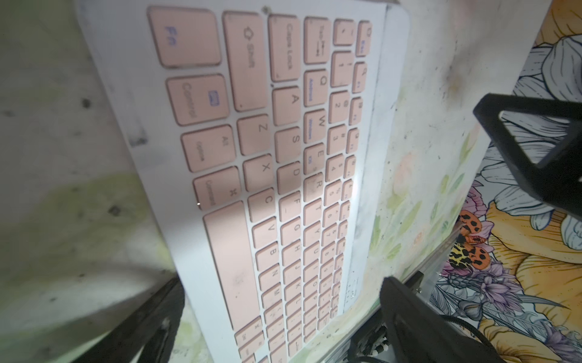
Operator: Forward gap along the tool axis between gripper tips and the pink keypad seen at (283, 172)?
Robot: About 1.4 inches
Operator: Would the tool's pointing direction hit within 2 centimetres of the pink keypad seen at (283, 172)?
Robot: No
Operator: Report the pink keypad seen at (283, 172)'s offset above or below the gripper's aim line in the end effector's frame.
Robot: Up: 1.6 inches
